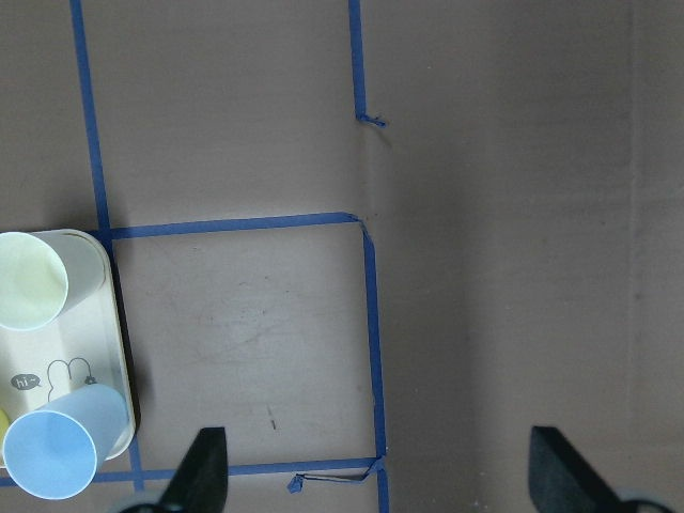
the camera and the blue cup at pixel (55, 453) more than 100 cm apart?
No.

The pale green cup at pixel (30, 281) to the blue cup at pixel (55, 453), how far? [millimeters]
They're about 156 mm apart.

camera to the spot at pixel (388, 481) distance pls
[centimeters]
Estimated at 48.4 cm.

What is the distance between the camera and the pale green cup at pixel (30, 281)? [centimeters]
About 45.4 cm from the camera.

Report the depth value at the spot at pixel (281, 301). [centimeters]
About 45.8 cm.

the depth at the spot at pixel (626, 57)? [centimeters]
Estimated at 42.7 cm.

